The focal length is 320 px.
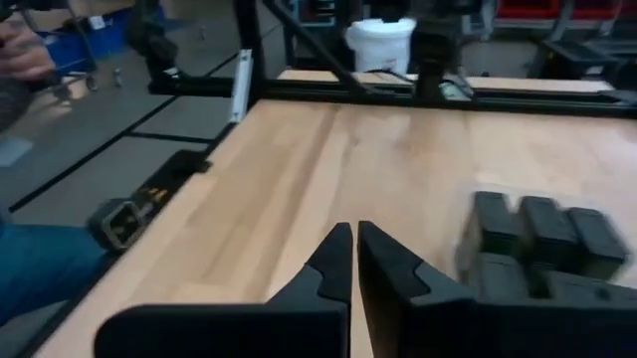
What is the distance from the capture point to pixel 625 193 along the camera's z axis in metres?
0.426

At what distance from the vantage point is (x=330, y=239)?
91mm

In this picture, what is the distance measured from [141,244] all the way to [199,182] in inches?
4.89

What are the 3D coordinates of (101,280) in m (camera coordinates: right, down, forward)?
(-0.236, 0.109, 0.344)

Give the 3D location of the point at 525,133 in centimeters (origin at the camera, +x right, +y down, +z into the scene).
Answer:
(35.9, -8.1, 55.7)

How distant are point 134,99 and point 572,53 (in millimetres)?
3364

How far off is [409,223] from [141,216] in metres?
0.335

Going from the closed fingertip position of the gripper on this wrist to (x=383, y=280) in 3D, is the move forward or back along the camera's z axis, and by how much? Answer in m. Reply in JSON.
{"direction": "back", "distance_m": 0.040}

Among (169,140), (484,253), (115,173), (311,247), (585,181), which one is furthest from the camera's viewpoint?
(169,140)

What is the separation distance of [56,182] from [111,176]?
30.6cm

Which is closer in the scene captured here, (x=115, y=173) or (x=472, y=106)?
(x=472, y=106)

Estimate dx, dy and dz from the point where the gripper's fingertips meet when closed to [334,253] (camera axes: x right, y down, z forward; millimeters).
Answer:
(-7, 0, -29)

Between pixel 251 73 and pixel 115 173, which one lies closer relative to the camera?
pixel 251 73

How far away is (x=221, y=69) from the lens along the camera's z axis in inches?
127.67

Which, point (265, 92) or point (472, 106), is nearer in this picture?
point (472, 106)

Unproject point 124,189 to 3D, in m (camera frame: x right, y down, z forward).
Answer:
(-1.088, 0.052, 1.787)

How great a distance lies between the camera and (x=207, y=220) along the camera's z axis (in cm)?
41.4

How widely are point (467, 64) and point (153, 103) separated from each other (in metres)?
3.118

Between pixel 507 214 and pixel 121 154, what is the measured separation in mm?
2343

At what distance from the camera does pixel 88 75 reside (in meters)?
3.054

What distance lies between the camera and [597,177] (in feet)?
1.492

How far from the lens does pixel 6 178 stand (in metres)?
1.929

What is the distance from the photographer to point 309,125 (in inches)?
24.00

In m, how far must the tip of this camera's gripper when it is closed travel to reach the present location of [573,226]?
0.265

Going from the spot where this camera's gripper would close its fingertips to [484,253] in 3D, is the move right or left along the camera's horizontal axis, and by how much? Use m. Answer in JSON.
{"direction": "right", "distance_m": 0.118}

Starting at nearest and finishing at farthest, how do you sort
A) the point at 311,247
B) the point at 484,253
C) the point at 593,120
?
the point at 484,253, the point at 311,247, the point at 593,120

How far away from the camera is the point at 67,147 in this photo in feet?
7.227
